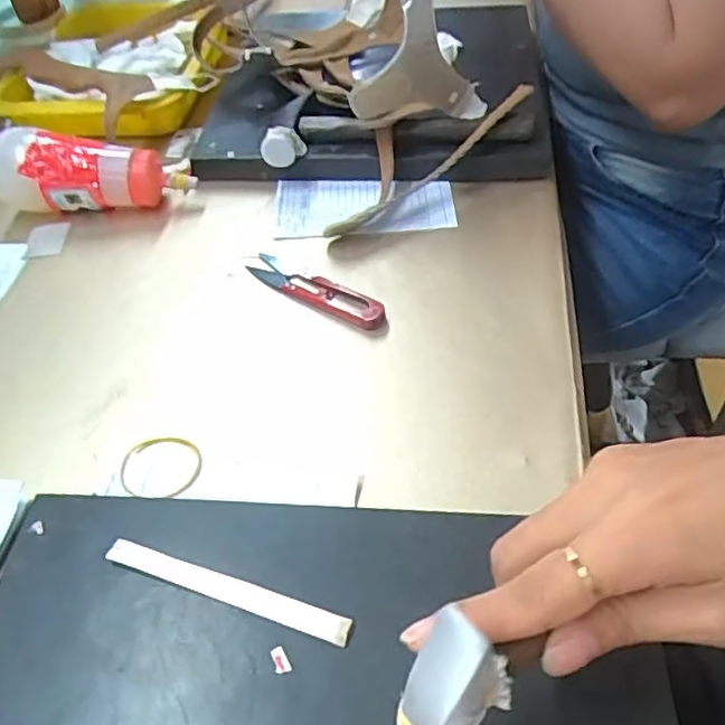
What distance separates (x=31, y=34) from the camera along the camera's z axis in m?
0.766

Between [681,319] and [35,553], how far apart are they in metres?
0.599

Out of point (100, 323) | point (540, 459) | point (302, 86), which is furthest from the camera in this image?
point (302, 86)

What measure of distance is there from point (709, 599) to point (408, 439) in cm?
20.4

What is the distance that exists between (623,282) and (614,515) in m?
0.471

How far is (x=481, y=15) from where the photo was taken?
0.738m

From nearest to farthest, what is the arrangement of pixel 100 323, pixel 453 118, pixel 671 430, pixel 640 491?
pixel 640 491
pixel 100 323
pixel 453 118
pixel 671 430

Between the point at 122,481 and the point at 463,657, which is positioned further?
the point at 122,481

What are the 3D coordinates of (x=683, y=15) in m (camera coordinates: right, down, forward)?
(0.214, -0.232, 0.460)

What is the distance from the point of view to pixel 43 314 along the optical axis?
493 mm

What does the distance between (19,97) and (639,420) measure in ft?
2.983

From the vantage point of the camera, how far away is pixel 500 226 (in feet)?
1.756

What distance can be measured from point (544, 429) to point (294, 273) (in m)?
0.209

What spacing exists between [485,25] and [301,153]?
326 mm

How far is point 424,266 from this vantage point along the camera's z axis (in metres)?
0.502

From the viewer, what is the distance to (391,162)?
55.2 centimetres

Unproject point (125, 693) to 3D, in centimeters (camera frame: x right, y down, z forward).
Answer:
(-10.1, 14.1, 29.3)

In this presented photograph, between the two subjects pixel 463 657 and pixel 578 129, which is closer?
pixel 463 657

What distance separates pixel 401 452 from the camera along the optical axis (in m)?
0.390

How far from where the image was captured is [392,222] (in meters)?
0.532

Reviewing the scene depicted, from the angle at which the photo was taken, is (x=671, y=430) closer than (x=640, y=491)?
No

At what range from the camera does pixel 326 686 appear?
28.9 cm

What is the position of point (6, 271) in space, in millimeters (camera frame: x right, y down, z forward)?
(-274, -70, 529)
